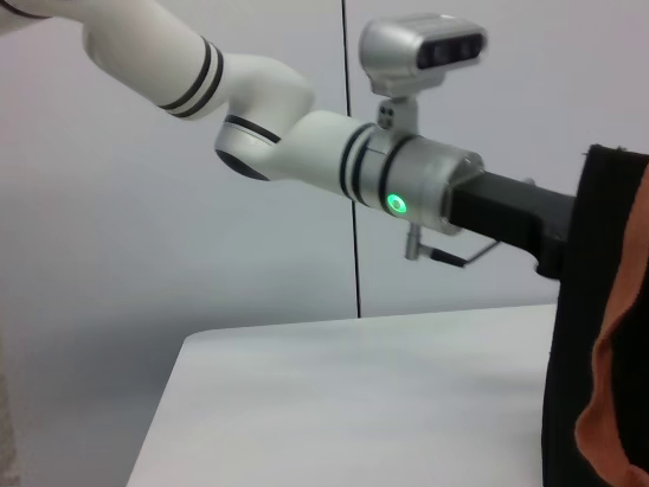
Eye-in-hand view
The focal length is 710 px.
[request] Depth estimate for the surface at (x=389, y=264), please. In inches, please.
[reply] 32 inches.
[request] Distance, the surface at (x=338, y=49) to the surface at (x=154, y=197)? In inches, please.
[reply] 10 inches.
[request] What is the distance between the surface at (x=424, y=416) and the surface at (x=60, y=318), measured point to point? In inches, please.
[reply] 18 inches.
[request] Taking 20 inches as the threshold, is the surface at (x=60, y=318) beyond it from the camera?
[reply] Yep.
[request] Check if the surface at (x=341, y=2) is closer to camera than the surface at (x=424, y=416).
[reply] Nope.
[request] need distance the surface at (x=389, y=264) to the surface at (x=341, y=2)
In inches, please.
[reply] 12 inches.
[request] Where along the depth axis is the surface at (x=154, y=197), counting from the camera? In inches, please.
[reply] 31 inches.
